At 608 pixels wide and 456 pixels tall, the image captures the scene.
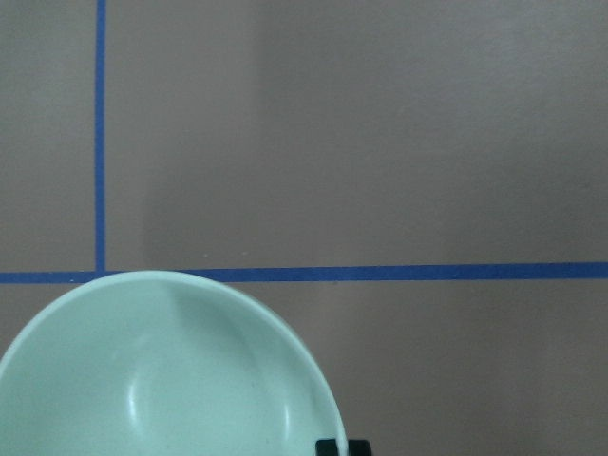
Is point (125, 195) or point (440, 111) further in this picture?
point (125, 195)

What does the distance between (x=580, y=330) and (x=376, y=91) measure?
7.78 inches

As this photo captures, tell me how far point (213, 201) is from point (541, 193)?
0.225 meters

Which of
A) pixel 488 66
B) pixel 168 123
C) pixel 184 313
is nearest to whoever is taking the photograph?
pixel 184 313

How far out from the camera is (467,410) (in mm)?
272

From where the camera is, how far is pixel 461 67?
29.0 centimetres

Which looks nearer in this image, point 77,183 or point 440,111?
point 440,111

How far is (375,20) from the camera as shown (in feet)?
1.016

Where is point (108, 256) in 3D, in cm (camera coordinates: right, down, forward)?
(-15.9, 2.4, 35.7)

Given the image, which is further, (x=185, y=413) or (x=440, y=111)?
(x=440, y=111)

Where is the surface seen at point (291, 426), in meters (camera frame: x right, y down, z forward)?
(-0.006, 0.086, 0.189)

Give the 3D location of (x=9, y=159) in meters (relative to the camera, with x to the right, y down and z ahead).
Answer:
(-0.267, -0.061, 0.397)

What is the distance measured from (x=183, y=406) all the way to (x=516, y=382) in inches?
7.72

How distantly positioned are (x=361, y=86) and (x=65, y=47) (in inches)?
10.68

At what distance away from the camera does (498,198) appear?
27.7 centimetres

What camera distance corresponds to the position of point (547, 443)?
0.847 feet

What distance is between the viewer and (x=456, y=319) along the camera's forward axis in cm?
27.8

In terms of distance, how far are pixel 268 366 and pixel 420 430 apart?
5.58 inches

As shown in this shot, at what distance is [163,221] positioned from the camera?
0.345 metres

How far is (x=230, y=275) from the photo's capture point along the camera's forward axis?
324 millimetres

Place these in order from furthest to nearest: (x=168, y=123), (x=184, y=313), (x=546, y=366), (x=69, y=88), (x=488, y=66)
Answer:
(x=69, y=88) → (x=168, y=123) → (x=488, y=66) → (x=546, y=366) → (x=184, y=313)

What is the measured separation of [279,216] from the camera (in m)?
0.317

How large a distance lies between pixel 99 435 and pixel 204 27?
29.6 cm
